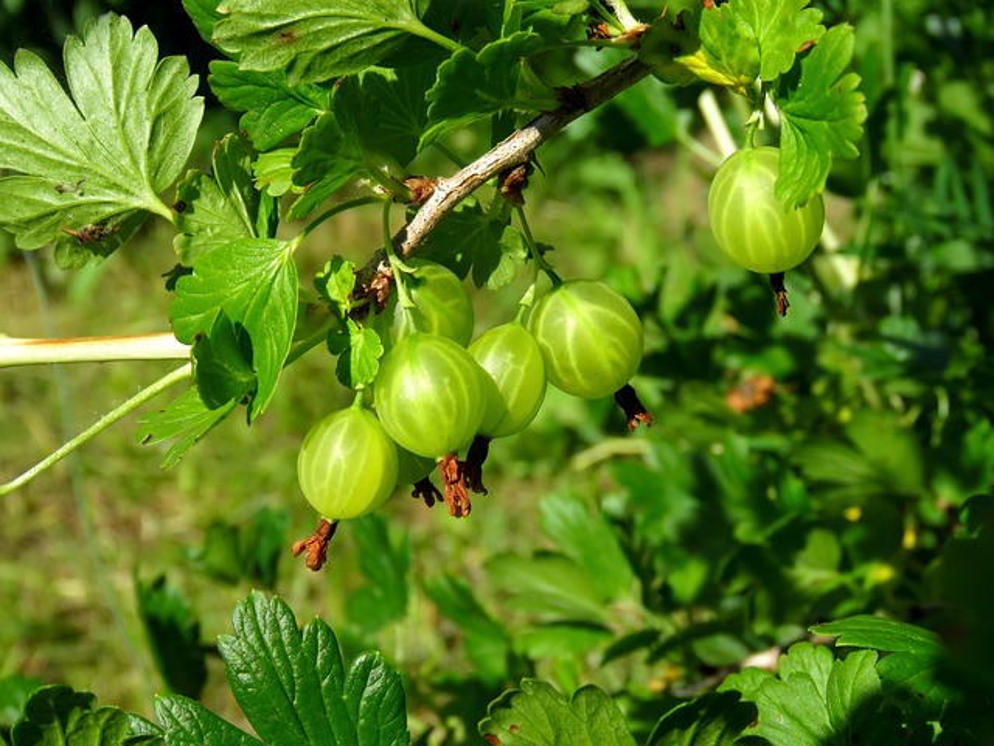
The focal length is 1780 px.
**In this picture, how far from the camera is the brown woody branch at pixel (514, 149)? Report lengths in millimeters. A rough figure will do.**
Roughly 245 mm.

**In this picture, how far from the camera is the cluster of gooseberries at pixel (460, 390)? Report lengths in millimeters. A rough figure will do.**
Roughly 235 mm.

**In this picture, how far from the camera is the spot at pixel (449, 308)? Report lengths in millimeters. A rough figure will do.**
Roughly 248 mm.

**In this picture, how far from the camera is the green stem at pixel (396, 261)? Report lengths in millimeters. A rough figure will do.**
Roughly 242 mm.

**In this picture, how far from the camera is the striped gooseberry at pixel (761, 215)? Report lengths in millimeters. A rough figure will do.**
Roughly 239 mm.

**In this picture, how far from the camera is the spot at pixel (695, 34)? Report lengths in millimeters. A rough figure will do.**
Roughly 241 mm.

